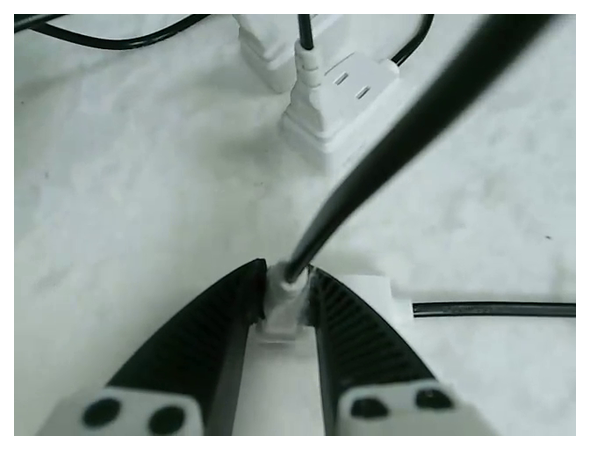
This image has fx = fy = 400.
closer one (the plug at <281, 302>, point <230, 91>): plug at <281, 302>
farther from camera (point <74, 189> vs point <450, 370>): point <74, 189>
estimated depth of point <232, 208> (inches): 6.8
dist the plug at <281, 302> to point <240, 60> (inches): 5.2
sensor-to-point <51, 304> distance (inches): 6.6
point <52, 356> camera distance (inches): 6.3
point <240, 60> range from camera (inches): 7.9
